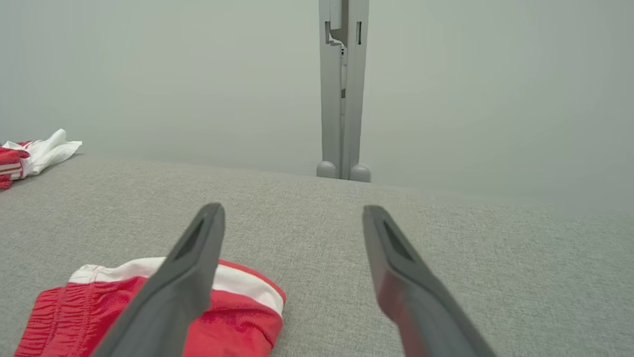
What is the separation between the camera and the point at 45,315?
0.637 ft

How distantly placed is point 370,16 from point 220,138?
0.386 meters

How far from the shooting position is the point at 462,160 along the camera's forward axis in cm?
66.3

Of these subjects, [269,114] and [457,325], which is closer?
[457,325]

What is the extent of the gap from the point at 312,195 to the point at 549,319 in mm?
226

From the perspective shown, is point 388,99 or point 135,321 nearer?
point 135,321

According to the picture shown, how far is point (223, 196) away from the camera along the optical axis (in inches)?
14.95

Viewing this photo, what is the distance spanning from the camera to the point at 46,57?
0.754 metres

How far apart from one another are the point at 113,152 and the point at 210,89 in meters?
0.353

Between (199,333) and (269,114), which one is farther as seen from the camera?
(269,114)

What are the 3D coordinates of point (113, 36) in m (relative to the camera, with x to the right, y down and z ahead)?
(-0.425, -0.299, 0.694)

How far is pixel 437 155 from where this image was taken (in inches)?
26.33

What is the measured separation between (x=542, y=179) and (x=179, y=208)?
0.610 meters

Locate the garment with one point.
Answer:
(61, 329)

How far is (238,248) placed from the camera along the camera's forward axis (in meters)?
0.300

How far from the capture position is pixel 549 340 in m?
0.230

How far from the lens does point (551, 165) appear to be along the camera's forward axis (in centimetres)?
63.0

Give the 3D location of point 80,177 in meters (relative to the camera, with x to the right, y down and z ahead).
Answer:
(-0.311, -0.002, 0.429)
